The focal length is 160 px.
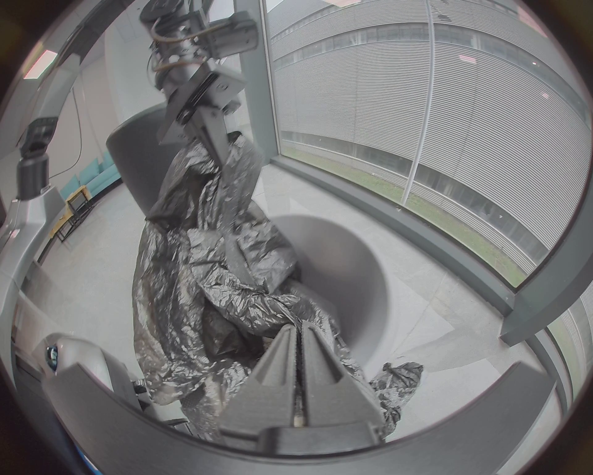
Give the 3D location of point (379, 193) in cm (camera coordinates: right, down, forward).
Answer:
(33.2, -17.8, 57.6)

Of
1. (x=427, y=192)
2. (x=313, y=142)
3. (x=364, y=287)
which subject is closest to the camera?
(x=364, y=287)

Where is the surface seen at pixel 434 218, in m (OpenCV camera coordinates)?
(0.464, -0.064, 0.427)

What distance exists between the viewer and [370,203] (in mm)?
548

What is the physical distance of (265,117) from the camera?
0.837 m

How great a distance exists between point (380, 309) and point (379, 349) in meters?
0.044

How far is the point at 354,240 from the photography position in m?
0.193

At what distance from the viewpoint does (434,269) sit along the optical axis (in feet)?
1.210

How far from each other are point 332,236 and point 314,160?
0.723 metres

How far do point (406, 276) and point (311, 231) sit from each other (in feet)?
1.095

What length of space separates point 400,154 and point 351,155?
216mm

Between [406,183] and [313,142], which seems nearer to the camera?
[406,183]

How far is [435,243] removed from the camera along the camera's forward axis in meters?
0.382

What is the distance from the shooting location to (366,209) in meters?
0.566

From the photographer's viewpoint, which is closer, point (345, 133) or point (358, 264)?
point (358, 264)

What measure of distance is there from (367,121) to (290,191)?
445 millimetres

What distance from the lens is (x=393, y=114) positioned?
38.1 centimetres

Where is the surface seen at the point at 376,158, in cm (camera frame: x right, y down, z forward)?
(30.4, -29.6, 52.0)

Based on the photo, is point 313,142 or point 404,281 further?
point 313,142

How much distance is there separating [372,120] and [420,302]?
0.595 m

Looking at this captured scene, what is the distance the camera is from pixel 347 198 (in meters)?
0.625

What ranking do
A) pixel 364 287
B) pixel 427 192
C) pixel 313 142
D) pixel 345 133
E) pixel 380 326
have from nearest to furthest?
pixel 380 326
pixel 364 287
pixel 427 192
pixel 345 133
pixel 313 142

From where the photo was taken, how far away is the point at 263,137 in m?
0.915
